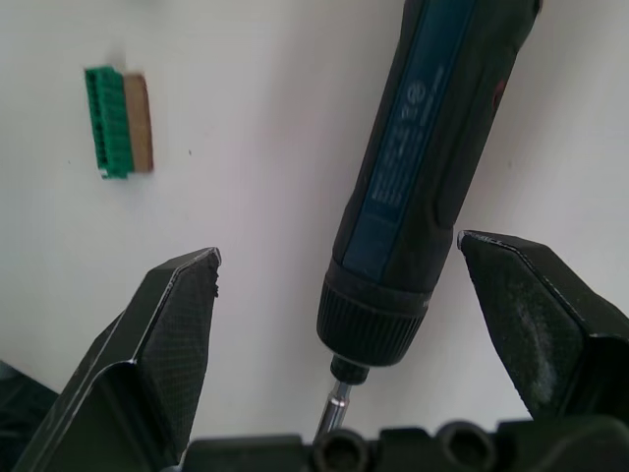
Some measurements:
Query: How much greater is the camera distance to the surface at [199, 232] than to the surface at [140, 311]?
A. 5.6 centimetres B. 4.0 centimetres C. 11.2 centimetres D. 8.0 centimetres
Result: C.
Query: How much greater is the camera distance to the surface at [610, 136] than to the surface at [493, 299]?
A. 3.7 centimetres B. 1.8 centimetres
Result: A.
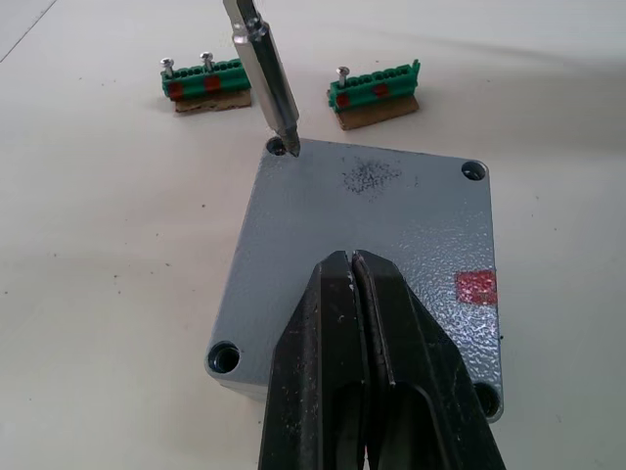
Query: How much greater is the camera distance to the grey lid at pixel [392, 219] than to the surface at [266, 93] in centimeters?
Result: 2.1 centimetres
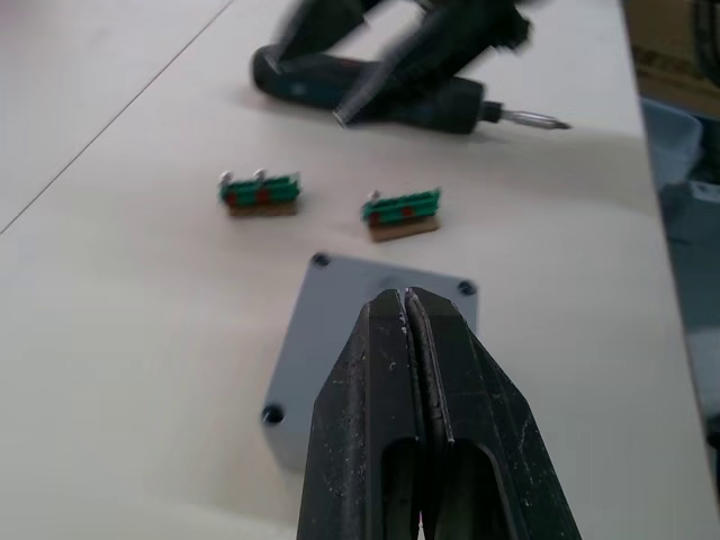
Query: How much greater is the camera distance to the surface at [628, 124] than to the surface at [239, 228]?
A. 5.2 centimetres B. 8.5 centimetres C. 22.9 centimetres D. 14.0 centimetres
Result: B.
